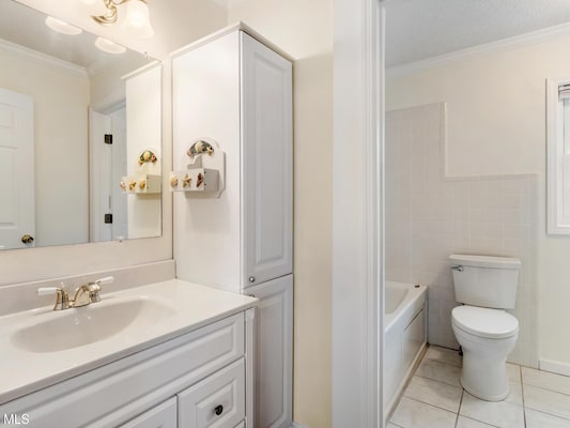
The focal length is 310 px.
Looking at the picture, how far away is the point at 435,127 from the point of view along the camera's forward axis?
2619 millimetres

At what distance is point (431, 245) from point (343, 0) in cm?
205

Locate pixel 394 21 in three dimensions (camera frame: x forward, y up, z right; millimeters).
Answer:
(2077, 1299, 734)

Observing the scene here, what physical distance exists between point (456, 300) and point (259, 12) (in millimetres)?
2484

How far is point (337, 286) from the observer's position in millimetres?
1402

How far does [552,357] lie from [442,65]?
235cm

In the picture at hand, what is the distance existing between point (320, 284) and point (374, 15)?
1219 mm

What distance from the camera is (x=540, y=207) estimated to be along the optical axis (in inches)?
88.9

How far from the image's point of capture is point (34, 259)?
1075 millimetres

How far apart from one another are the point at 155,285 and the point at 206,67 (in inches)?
40.0

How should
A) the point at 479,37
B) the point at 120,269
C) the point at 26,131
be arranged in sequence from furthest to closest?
the point at 479,37 → the point at 120,269 → the point at 26,131

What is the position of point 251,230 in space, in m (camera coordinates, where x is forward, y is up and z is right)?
(1.30, -0.07, -0.14)

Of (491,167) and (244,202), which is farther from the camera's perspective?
(491,167)

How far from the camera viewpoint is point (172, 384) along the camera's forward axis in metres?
0.88

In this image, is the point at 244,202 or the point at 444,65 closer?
the point at 244,202

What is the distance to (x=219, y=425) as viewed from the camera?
102 cm

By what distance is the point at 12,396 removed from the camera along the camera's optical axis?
58 cm

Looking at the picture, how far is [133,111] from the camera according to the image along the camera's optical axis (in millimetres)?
1403

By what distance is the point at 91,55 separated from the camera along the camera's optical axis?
4.03ft

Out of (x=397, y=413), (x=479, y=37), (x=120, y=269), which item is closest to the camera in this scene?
(x=120, y=269)

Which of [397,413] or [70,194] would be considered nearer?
[70,194]

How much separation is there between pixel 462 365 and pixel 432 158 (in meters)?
1.62

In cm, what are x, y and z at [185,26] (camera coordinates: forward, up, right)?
(156, 98, -52)
